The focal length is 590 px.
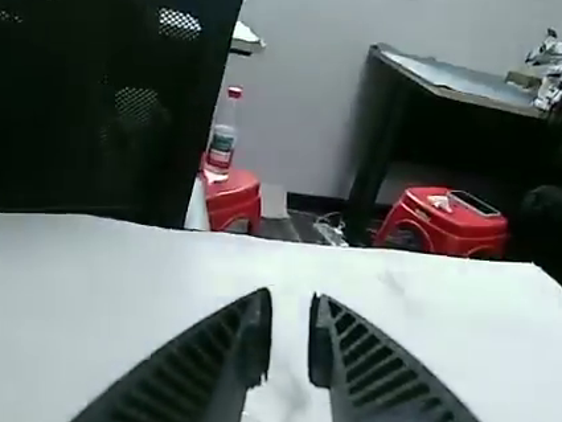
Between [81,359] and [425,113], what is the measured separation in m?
1.75

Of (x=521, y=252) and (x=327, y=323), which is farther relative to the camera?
(x=521, y=252)

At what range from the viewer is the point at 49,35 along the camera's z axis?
45.8cm

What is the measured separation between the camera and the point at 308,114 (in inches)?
83.60

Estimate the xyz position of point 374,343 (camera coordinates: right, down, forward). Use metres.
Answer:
(0.018, 0.025, 0.111)

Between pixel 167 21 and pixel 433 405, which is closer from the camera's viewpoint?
pixel 433 405

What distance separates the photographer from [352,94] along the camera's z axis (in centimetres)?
211.8

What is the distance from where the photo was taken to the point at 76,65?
0.48 m

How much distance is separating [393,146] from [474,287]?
147.7cm

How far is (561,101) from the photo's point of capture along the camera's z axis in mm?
1646

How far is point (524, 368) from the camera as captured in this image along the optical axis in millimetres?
425

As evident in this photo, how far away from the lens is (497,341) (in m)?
0.45

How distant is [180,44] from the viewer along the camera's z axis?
478 mm

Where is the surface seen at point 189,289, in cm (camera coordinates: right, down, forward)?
(-6.5, 5.6, 42.8)

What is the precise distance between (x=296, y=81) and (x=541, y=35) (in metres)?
0.90

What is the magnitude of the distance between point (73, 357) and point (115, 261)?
110 mm

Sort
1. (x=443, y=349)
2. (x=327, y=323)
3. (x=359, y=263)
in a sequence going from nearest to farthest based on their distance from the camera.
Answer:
(x=327, y=323) < (x=443, y=349) < (x=359, y=263)
